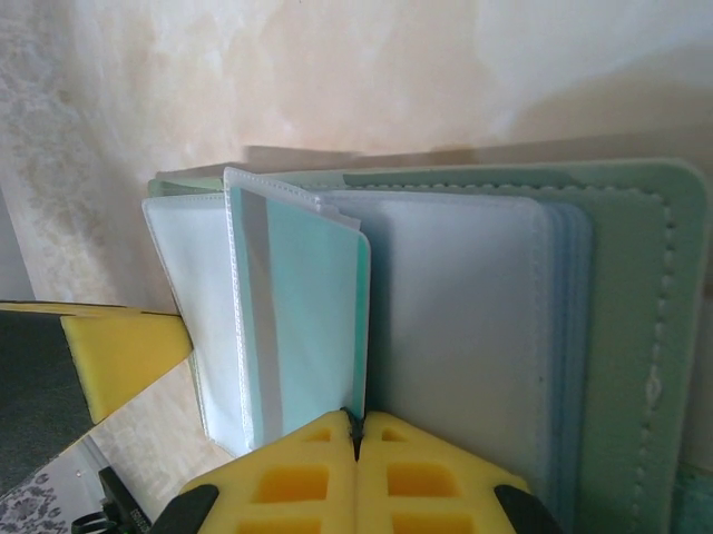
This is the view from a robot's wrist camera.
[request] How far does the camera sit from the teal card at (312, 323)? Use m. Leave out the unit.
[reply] 0.097
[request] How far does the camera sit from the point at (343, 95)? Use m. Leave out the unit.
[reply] 0.085
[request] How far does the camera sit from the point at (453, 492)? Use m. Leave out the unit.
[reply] 0.066
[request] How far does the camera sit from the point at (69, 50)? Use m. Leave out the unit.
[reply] 0.184
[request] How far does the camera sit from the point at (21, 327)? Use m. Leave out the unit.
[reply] 0.130
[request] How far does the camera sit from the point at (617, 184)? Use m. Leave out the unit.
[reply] 0.056
